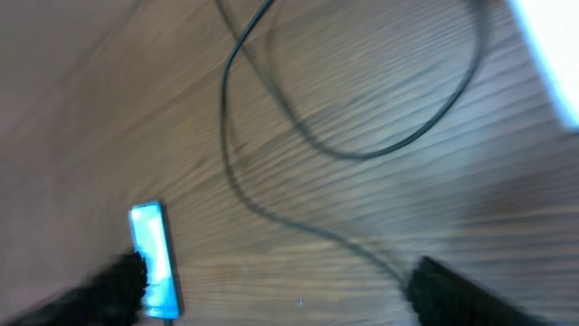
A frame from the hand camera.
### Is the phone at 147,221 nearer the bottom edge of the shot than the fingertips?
no

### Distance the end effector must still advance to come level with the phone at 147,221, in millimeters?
265 millimeters

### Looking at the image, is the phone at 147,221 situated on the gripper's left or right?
left

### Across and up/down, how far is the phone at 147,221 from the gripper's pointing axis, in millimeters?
left by 197 millimeters; down by 176 millimeters

